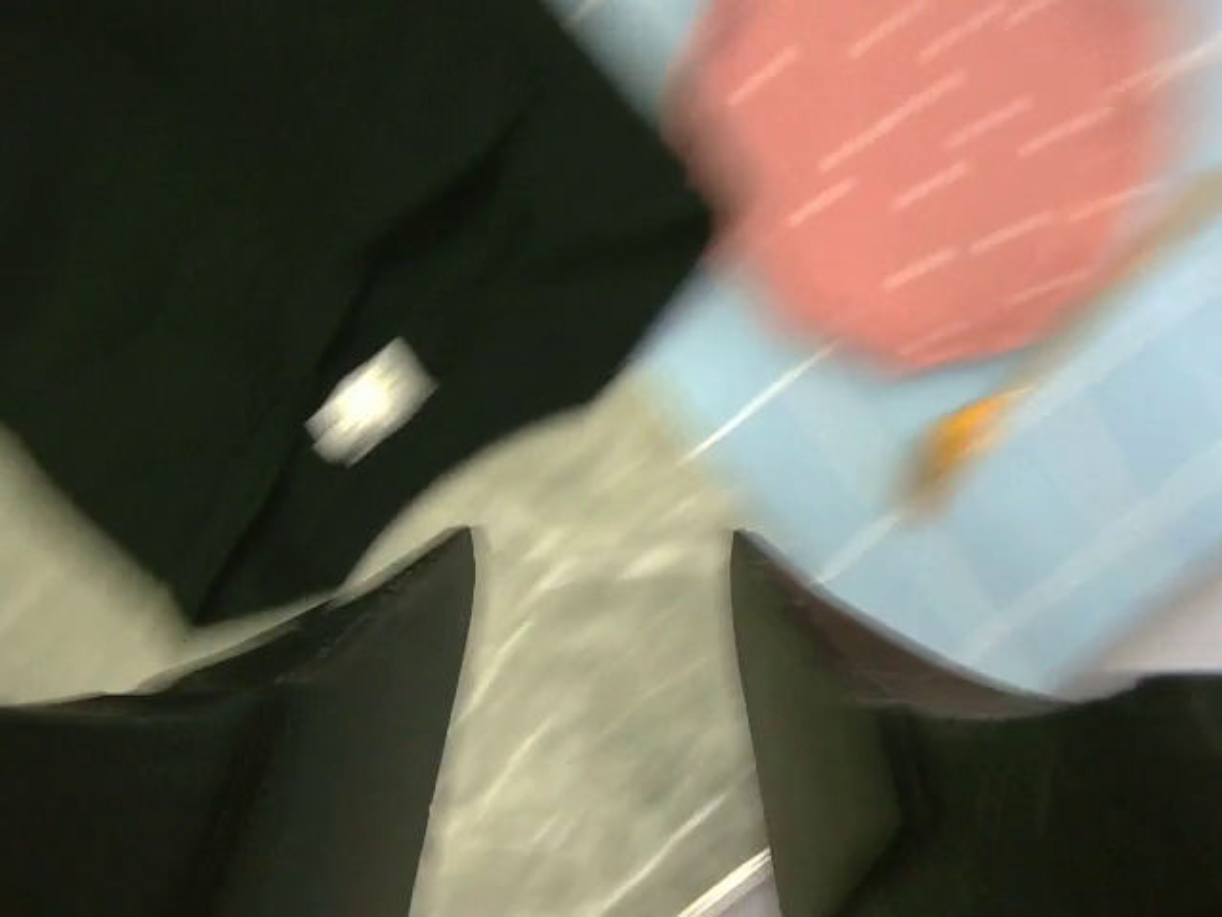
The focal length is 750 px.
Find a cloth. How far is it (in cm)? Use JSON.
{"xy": [927, 167], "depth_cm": 28.5}
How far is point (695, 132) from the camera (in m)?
0.275
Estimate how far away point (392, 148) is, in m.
0.266
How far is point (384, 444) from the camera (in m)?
0.297
